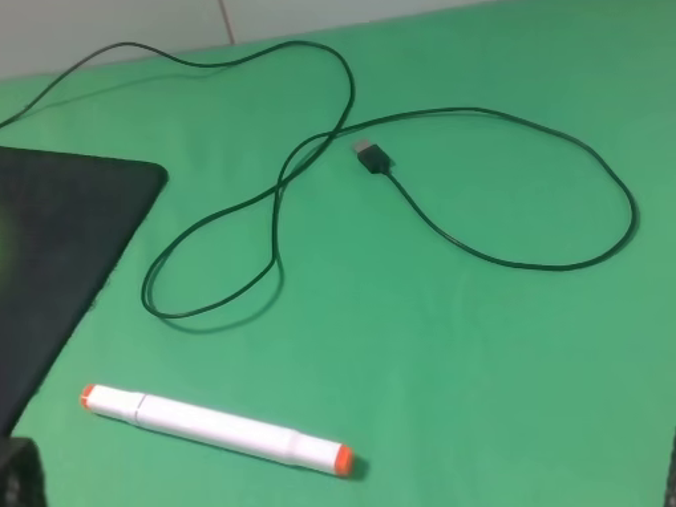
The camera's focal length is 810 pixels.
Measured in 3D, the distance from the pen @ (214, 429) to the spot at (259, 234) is 159 mm.
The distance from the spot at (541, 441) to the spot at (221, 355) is 181 mm.
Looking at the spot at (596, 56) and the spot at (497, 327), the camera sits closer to the spot at (497, 327).
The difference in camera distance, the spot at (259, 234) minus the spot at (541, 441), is 132 mm.
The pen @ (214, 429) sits 410 mm from the camera.
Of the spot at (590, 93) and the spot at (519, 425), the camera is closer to the spot at (519, 425).
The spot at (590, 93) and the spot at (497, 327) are 232 mm apart.
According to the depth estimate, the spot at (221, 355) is 463 mm from the camera.
